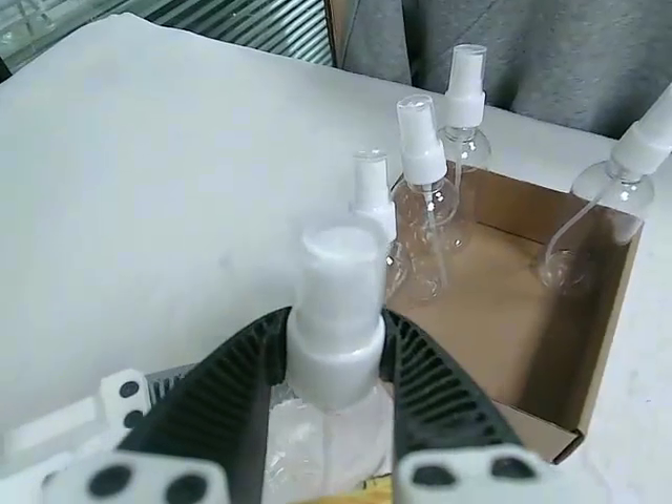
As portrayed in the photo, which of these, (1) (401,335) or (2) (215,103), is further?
(2) (215,103)

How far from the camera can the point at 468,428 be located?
0.09 m

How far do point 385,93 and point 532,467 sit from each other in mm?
484

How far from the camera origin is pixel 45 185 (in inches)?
17.72

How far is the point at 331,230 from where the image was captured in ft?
0.37

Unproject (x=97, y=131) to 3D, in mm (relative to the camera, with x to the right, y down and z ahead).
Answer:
(-259, -126, 497)

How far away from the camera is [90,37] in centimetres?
61.7

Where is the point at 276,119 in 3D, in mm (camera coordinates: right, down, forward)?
(-71, -138, 492)

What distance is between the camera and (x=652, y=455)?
0.927 feet

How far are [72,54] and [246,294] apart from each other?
1.472 ft

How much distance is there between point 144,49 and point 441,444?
0.64 meters

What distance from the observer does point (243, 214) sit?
1.371 ft

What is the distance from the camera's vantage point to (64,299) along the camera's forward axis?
37.0cm

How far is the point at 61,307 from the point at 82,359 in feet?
0.18

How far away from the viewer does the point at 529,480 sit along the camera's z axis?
7.3 cm

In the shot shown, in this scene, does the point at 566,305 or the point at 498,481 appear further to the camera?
the point at 566,305

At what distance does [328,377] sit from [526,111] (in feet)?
1.46

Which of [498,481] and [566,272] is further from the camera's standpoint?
[566,272]

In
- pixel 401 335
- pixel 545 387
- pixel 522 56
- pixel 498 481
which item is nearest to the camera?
pixel 498 481

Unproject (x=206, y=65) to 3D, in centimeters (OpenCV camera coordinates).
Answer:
(-16.4, -22.2, 56.5)

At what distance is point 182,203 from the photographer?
42.7 cm

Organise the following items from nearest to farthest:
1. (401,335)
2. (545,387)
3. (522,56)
1. (401,335)
2. (545,387)
3. (522,56)
